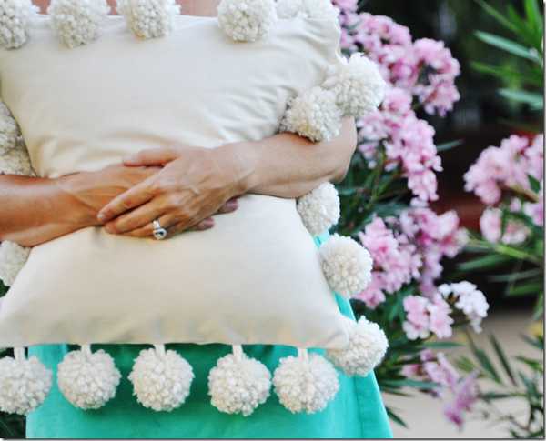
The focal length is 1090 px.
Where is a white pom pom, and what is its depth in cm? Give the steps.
Pixel: (161, 378)
Opposite edges: (147, 349), (175, 408)
Size in pixels = sqrt((175 - 147)^2 + (408 - 349)^2) = 65 px
Actual size ≈ 7.3 cm
Depth = focal length * actual size / size in pixels = 1090 * 7.3 / 65 = 122.4 cm
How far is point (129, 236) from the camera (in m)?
1.23
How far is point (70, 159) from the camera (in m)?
1.24
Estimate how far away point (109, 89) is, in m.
1.23
